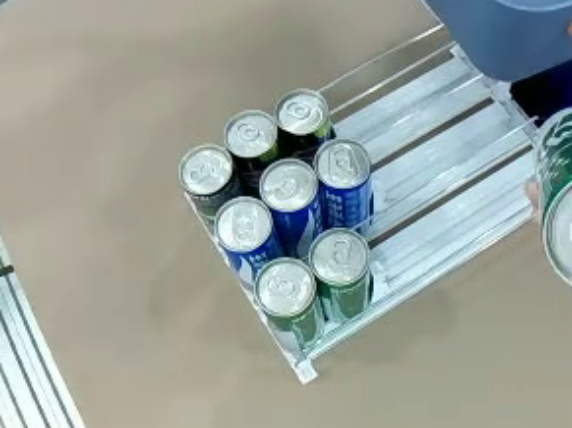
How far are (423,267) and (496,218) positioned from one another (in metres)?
0.098

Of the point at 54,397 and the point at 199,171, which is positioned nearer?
the point at 199,171

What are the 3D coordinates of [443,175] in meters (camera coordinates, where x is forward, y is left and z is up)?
(0.763, -0.172, 0.043)

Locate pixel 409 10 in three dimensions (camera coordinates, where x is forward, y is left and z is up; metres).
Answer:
(0.867, -0.153, 0.261)

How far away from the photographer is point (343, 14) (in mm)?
874

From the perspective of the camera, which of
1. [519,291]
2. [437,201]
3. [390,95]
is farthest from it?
[390,95]

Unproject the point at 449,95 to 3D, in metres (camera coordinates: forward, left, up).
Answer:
(0.805, -0.188, 0.141)

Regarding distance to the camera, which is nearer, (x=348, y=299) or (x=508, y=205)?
(x=348, y=299)

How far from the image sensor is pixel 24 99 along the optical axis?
0.883m

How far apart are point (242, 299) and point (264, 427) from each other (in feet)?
0.447

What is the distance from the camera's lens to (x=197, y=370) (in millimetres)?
715

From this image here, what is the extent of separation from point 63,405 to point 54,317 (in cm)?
15.6

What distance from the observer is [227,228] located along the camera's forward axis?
0.616 metres

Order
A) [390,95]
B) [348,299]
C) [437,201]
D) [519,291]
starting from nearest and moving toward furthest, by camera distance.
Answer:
[348,299]
[519,291]
[437,201]
[390,95]

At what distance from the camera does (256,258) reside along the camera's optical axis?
2.047 ft

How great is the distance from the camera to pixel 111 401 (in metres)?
0.712

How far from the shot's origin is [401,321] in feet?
2.321

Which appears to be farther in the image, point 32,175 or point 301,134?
point 32,175

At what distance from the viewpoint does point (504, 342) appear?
68.4 cm

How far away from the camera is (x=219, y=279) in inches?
29.54

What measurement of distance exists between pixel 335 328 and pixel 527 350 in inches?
7.79

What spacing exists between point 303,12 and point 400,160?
0.810 feet

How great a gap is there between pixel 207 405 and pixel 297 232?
20.3 cm
